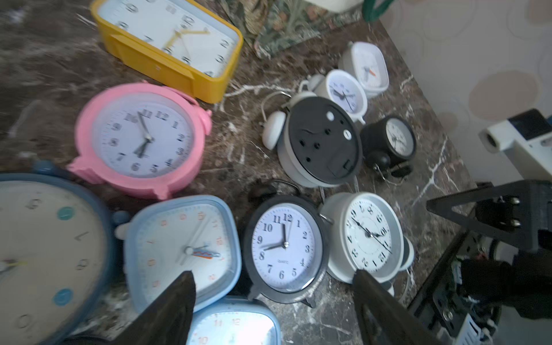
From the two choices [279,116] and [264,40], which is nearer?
[279,116]

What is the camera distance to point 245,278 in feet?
0.635

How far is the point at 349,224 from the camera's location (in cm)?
25.0

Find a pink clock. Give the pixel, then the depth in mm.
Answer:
(140, 140), 192 mm

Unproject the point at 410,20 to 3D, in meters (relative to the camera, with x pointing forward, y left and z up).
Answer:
(0.526, -0.374, 0.388)

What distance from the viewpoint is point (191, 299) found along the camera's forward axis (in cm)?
9.1

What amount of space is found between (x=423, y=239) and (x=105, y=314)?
0.459 m

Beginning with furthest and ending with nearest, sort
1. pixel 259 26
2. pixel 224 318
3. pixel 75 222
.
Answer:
pixel 259 26 → pixel 224 318 → pixel 75 222

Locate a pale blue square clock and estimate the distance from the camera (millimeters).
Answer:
(182, 248), 177 millimeters

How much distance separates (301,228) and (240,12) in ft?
1.063

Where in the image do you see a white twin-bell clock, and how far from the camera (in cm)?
[364, 236], 25.5 cm

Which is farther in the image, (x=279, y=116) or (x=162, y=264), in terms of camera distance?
(x=279, y=116)

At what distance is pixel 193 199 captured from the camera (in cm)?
18.5

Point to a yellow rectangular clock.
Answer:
(167, 39)

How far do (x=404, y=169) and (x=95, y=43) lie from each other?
0.468 meters

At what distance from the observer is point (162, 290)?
0.531 feet

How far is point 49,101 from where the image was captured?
0.194m

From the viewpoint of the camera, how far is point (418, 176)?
0.398 metres

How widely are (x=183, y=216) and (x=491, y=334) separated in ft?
1.814

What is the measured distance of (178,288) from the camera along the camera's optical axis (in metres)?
0.080

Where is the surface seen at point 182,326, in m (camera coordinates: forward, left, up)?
(0.083, 0.039, -0.062)

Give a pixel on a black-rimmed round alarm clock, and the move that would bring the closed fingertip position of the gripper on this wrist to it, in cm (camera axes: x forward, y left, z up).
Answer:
(283, 248), offset (12.6, -1.1, -3.2)
